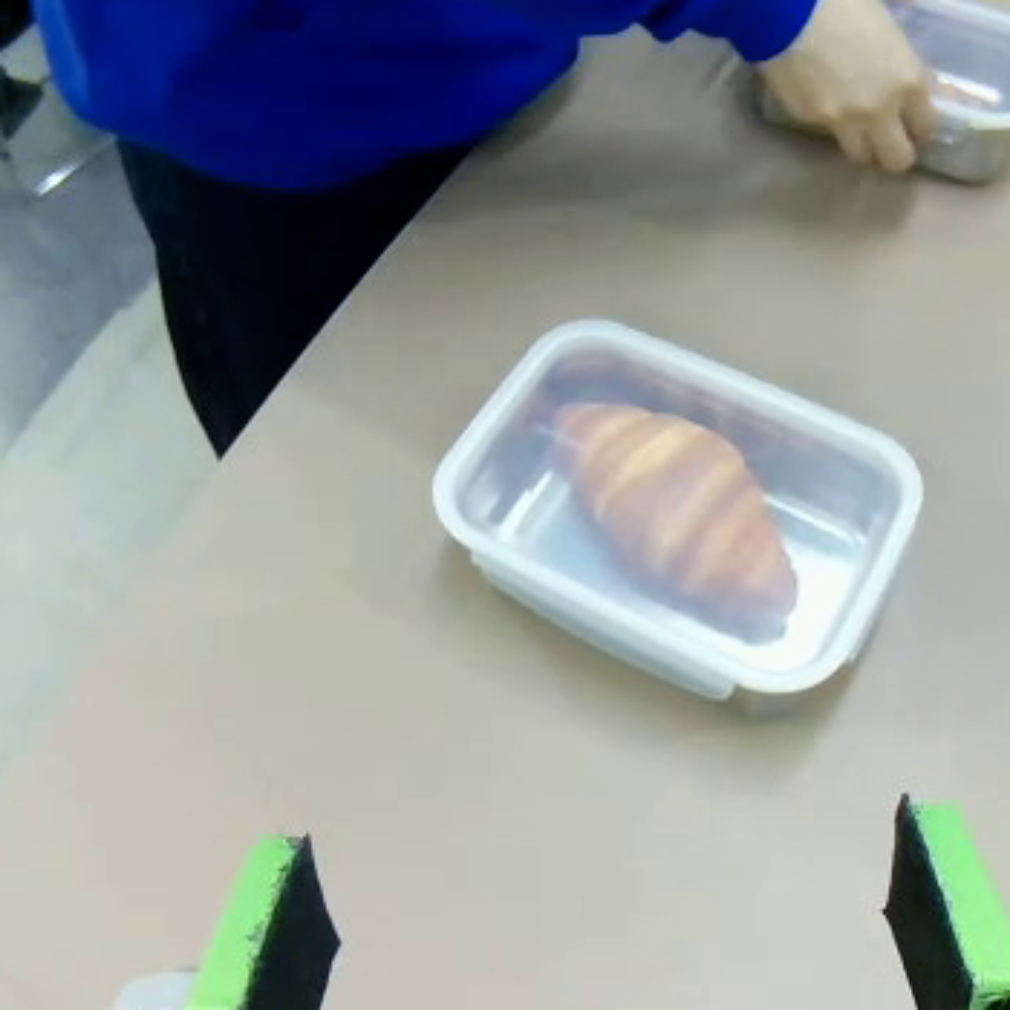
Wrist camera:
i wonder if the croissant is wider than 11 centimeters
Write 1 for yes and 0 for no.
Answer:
0
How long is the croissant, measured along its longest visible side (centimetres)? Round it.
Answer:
I'd say 12 centimeters.
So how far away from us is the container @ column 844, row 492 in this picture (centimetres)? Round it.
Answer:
It's roughly 48 centimeters from the lens.
